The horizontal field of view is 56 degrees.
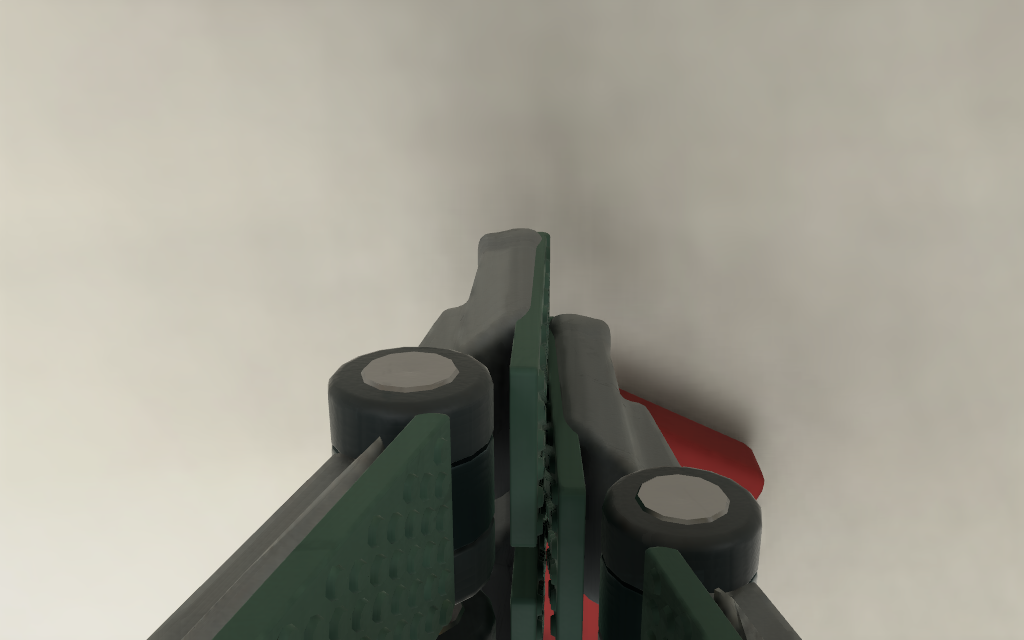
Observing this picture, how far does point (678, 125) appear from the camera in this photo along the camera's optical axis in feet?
0.721

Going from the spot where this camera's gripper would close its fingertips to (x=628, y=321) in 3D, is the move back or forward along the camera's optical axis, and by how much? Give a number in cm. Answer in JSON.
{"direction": "forward", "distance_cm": 6.1}

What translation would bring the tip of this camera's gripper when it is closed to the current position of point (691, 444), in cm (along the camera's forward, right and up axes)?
(5.2, 3.6, -1.1)

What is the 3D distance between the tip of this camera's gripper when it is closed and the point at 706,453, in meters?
0.067

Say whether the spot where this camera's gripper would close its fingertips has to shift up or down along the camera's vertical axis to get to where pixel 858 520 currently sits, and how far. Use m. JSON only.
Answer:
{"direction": "down", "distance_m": 0.034}

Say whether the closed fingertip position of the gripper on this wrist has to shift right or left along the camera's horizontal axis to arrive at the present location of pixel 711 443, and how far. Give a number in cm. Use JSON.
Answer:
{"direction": "right", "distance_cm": 4.2}

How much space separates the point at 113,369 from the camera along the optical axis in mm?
244

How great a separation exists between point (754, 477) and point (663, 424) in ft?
0.081

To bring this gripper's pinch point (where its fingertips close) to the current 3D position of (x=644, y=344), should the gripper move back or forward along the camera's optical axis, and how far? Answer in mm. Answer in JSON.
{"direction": "forward", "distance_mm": 63}

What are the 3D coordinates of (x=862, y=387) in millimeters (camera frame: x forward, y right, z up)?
(240, 87, -17)

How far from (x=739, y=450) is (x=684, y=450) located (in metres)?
0.019

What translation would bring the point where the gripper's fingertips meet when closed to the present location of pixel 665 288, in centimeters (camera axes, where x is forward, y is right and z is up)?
(5.8, 3.1, 2.6)

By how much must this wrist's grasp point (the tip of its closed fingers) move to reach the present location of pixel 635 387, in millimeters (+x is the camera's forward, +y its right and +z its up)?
(67, 25, 1)

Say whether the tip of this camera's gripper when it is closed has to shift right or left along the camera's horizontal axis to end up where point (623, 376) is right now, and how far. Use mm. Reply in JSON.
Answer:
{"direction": "right", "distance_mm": 22}

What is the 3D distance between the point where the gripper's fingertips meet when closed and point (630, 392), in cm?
7.2

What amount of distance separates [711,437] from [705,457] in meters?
0.010

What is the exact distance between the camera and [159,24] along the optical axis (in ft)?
0.706

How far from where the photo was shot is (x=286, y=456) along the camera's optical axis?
25.1cm

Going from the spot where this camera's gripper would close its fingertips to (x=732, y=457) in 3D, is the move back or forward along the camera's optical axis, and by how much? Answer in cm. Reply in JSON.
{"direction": "forward", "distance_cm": 5.5}

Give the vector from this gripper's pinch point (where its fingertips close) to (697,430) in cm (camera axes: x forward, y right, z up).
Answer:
(6.1, 3.9, -0.9)
